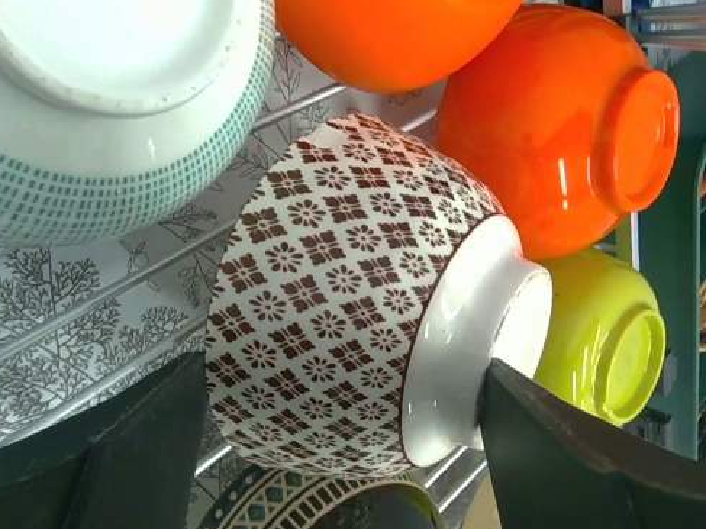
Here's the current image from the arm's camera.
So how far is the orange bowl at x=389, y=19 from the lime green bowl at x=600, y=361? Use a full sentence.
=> As the crow flies, the orange bowl at x=389, y=19 to the lime green bowl at x=600, y=361 is 7.0 inches.
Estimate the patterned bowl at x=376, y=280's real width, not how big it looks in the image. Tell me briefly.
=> For the patterned bowl at x=376, y=280, the width is 2.7 inches.
